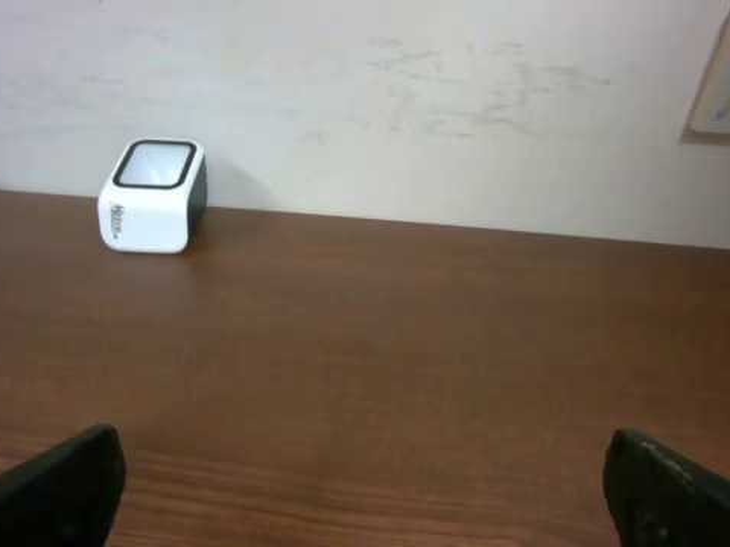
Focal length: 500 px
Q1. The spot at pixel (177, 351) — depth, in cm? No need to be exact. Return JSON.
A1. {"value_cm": 38}

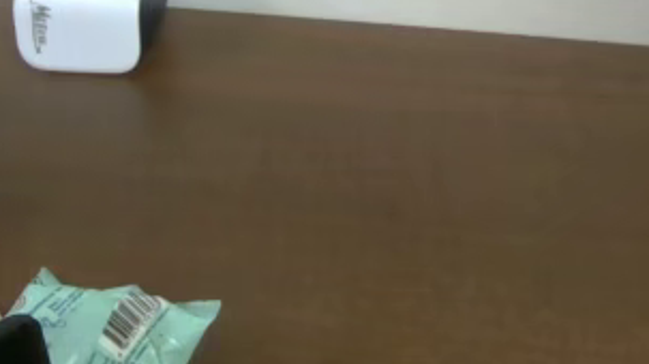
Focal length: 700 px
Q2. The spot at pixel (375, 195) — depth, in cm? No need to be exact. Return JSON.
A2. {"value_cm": 42}

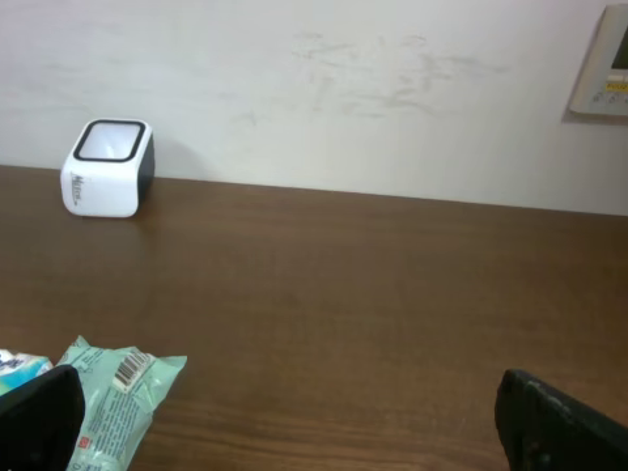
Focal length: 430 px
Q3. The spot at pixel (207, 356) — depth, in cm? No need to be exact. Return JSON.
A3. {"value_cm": 33}

